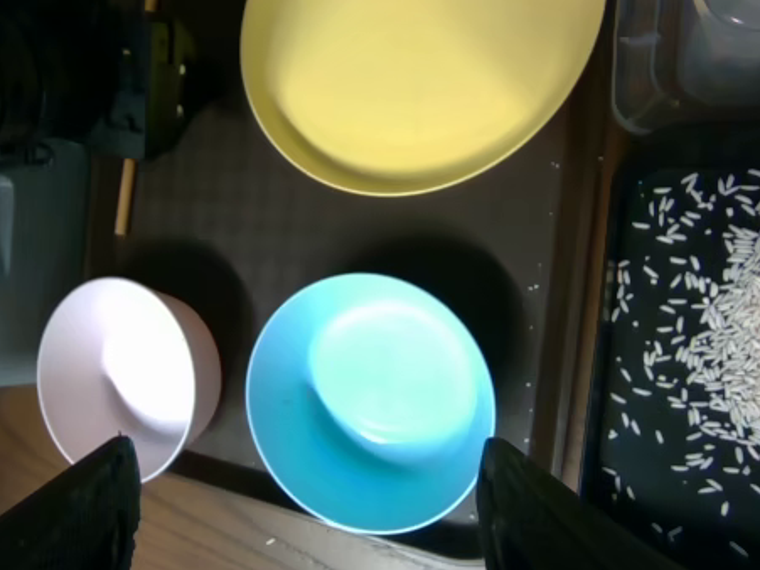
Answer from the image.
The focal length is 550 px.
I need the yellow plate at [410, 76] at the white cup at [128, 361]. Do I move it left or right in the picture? left
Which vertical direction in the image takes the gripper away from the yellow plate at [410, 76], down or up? down
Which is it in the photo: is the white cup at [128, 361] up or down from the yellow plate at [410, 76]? down
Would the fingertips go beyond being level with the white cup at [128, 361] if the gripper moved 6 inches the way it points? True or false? false
